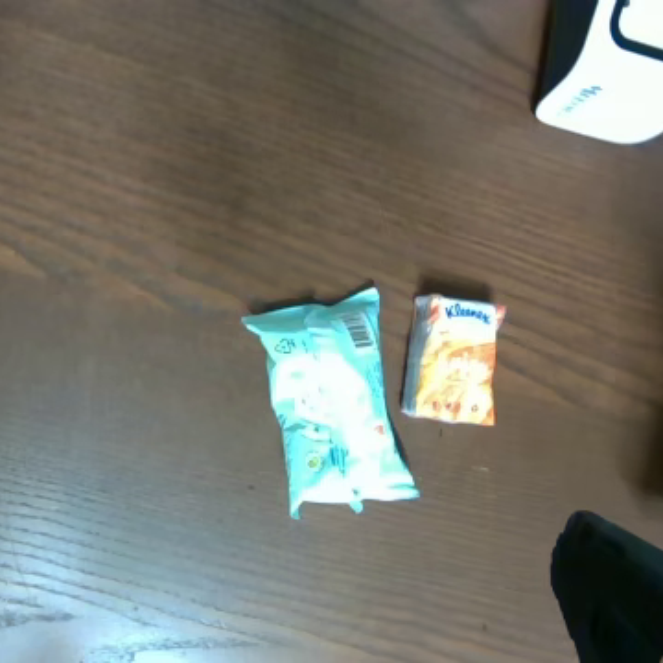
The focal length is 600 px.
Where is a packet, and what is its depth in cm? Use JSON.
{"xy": [321, 339], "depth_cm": 33.5}
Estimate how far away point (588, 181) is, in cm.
40.8
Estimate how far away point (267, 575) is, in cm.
35.7
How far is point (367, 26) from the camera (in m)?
0.39
